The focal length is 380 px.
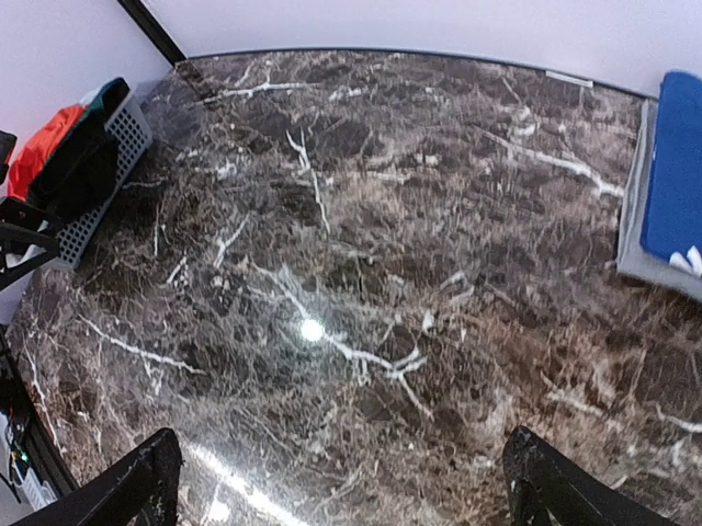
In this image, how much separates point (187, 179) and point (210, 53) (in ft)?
1.31

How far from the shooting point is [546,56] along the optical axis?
36.5cm

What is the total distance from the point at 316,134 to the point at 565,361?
357 mm

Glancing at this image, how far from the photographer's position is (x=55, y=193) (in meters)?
0.40

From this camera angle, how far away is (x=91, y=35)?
0.56 metres

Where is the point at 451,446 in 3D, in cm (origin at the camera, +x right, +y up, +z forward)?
(8.2, -13.5, 24.8)

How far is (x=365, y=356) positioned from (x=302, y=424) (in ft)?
0.26

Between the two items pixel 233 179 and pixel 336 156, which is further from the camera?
pixel 233 179

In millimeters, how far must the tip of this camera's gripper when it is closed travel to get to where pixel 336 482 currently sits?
209

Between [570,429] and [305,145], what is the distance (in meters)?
0.39

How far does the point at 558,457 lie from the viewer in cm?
7.1

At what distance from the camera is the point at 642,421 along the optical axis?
0.659 ft

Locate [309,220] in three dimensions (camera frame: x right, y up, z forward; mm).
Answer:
(-32, 43, 378)

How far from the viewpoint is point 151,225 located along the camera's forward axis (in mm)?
473

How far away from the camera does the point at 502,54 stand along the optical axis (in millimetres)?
402

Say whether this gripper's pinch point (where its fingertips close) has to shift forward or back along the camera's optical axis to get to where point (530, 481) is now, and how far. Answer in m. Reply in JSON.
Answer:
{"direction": "back", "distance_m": 0.017}

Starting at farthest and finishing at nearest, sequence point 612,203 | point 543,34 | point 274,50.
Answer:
point 274,50, point 543,34, point 612,203

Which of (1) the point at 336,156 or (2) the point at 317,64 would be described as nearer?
(1) the point at 336,156

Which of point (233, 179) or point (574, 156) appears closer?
point (574, 156)

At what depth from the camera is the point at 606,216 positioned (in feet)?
0.90

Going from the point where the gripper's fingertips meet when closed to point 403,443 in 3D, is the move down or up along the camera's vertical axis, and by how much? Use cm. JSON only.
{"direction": "down", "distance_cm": 8.5}

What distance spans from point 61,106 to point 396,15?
663mm

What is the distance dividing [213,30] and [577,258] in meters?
0.72

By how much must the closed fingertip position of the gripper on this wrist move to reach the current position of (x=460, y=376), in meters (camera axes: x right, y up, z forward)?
(0.090, -0.034, 0.175)

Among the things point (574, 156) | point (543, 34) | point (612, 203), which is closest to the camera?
point (612, 203)

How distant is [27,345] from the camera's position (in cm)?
49.2

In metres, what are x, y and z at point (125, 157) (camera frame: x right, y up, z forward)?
(-0.351, 0.173, 0.526)
